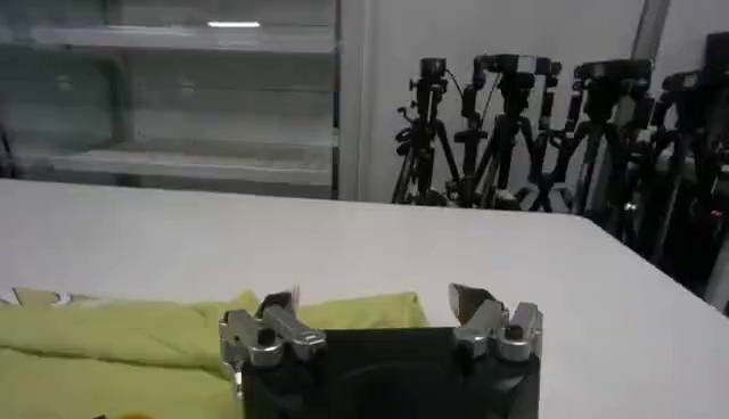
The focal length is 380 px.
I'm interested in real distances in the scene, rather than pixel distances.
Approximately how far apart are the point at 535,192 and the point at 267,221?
41.48 inches

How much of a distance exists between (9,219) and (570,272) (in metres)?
0.749

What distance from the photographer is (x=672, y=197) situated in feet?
3.658

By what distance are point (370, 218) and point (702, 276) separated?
126.0 cm

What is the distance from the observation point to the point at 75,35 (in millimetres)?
1073

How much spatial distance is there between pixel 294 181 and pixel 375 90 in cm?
63.9

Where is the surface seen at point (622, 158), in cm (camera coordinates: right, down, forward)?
(70.3, -16.1, 103.8)

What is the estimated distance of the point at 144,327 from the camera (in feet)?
1.002

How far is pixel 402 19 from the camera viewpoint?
144.9 cm

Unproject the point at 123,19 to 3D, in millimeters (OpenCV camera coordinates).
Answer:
(-911, -730, 1385)

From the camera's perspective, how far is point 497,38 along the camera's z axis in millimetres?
1463

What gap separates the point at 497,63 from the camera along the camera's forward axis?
1.096 meters

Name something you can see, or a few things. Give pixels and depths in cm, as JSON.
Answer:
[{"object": "T-shirt", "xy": [115, 331], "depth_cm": 29.9}]

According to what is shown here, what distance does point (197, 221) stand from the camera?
54.3 cm

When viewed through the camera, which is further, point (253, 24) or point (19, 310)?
point (253, 24)

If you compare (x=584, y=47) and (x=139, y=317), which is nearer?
(x=139, y=317)

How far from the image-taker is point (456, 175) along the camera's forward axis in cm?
122.7
